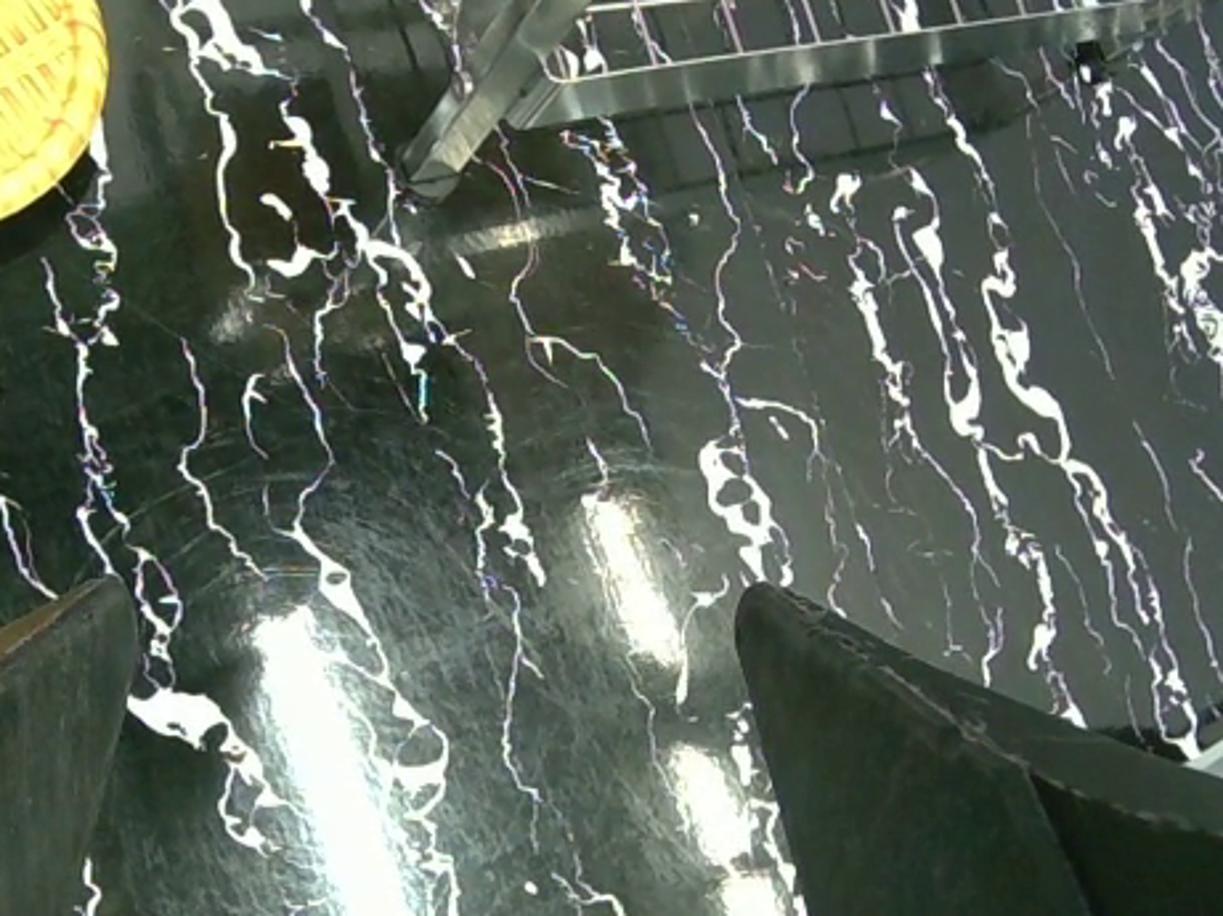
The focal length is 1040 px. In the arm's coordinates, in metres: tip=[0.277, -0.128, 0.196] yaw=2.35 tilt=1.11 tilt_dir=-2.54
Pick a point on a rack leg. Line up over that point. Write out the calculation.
Rack leg: at (534, 19)
Going straight down, the gripper lands at: (239, 661)
Gap right in the image ≈ 0.051 m
Gap up in the image ≈ 0.166 m
Image right, in the arm's axes = (cos(yaw), sin(yaw)) = (cos(2.35), sin(2.35)) = (-0.703, 0.711)
Image up, in the arm's axes = (-sin(yaw), cos(yaw)) = (-0.711, -0.703)
Move = gap right × image right + gap up × image up = 0.051 × (-0.703, 0.711) + 0.166 × (-0.711, -0.703) = (-0.154, -0.080) m
New position = tip + move = (0.277, -0.128) + (-0.154, -0.080) = (0.123, -0.208) m
Length of the move = √((-0.154)² + (-0.080)²) = 0.174 m
Already lined up (within 0.02 m)? 0.174 ≥ 0.02, so no
